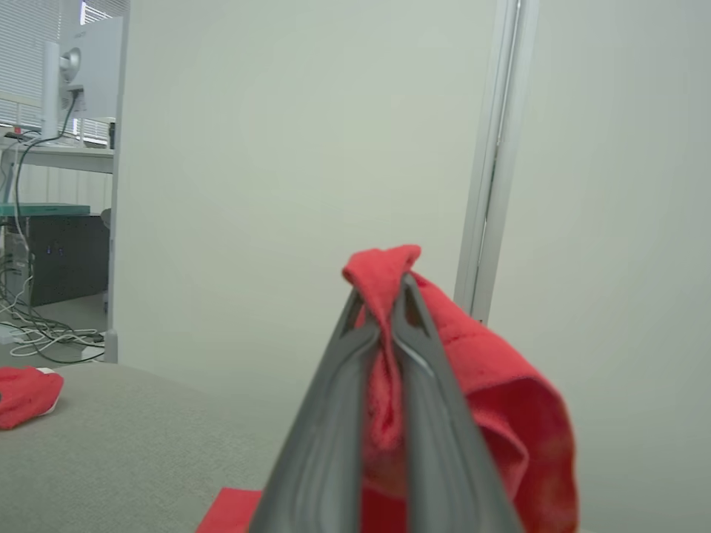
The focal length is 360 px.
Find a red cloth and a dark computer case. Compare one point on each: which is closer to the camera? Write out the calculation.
Red cloth: pixel (27, 387), depth: about 43.6 cm
Dark computer case: pixel (67, 265), depth: about 186.8 cm
Compare the depths: 43.6 < 186.8
Closer to the camera: red cloth
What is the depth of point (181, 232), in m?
0.928
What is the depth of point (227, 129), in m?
0.849
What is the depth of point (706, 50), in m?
0.510
